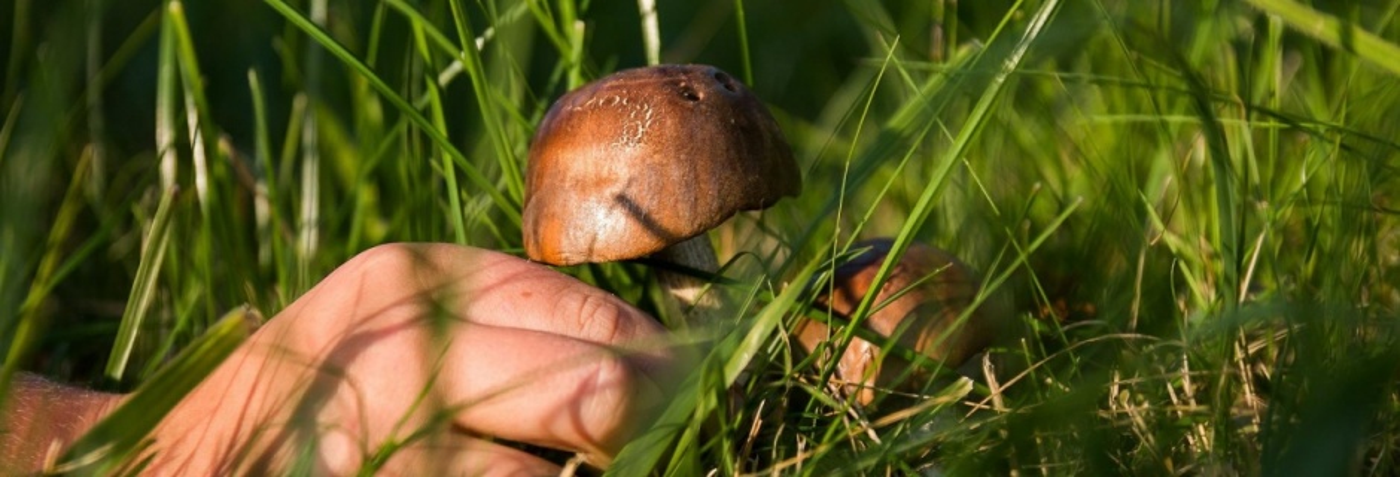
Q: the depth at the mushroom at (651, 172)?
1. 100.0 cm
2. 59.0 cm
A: 2
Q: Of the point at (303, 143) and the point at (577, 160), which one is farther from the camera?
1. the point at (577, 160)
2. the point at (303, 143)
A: 2
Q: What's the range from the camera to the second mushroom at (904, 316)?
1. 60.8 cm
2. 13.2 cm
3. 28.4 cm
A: 1
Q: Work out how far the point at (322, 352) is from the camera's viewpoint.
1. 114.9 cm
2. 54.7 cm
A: 2
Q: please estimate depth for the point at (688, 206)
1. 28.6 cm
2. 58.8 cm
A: 2
